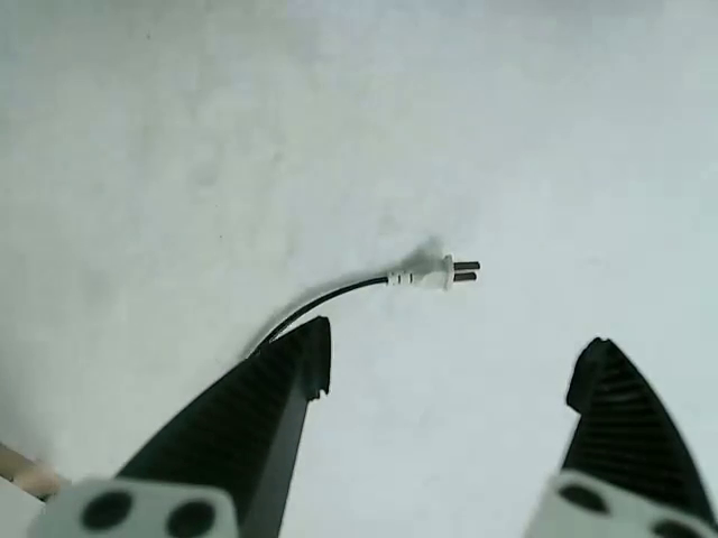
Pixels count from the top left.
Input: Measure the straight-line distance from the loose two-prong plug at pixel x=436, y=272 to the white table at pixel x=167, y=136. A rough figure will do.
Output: roughly 162 millimeters
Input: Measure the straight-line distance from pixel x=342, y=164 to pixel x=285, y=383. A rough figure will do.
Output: roughly 186 millimeters
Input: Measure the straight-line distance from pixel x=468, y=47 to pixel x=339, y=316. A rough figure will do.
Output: roughly 168 millimeters
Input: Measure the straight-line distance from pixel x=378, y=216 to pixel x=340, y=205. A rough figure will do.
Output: roughly 23 millimeters
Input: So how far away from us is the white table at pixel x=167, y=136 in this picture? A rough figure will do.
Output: I'd say 247 millimeters.
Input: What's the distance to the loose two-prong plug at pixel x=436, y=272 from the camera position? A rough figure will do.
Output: 299 millimeters from the camera.
